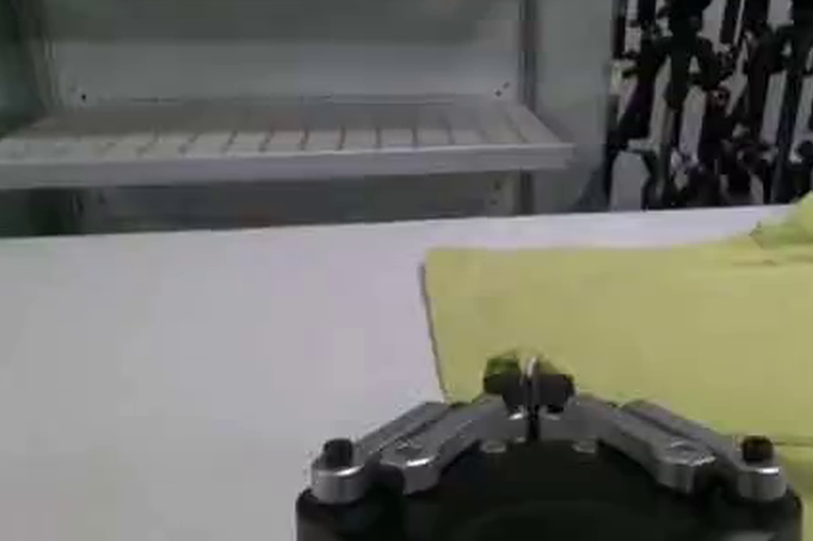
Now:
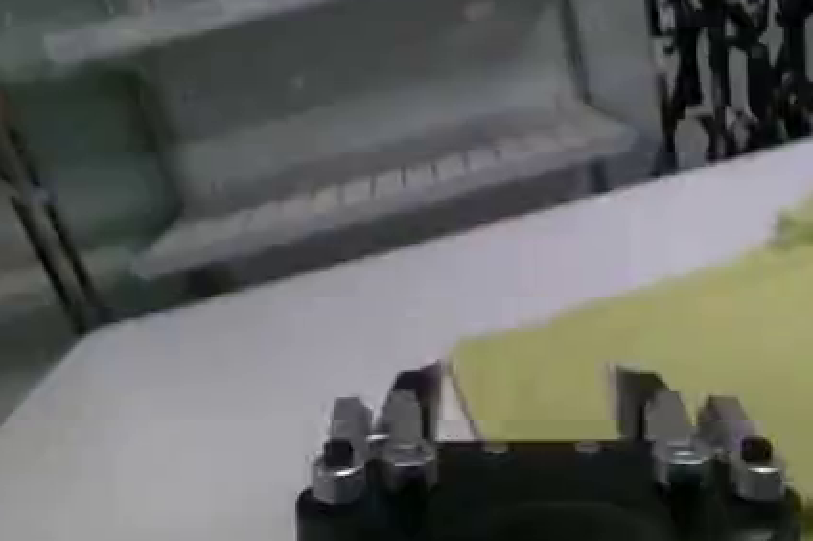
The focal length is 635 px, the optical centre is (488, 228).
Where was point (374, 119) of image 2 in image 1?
[292, 68]
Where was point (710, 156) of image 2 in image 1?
[646, 193]
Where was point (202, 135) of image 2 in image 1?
[80, 35]
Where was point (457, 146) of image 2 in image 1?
[376, 120]
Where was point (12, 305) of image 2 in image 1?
out of view
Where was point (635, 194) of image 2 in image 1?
[556, 226]
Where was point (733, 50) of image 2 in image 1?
[693, 89]
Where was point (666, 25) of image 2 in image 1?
[629, 47]
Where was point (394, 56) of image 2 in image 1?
[329, 3]
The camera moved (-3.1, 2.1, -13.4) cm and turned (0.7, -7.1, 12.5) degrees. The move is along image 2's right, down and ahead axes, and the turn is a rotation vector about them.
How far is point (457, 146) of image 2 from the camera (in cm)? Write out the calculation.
In image 1: (376, 120)
Lens distortion: small
Without the rotation = (376, 120) rotated by (-0.7, 7.1, -12.5) degrees = (436, 147)
Parallax in x = 436 − 457 = -21 px
Pixels from centre = 436 − 488 = -52 px
Depth = (focal length × move right − pixels from centre × move ahead) / parallax = (635 × (-3.1) − (-52) × (-13.4)) / (-21) = (-1968.5 − 696.8) / (-21) = -2665.3 / (-21) = 126.9 cm
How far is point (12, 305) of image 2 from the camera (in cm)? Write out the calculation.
In image 1: out of view, so can't triangulate
Depth by eye ≈ 104.0 cm
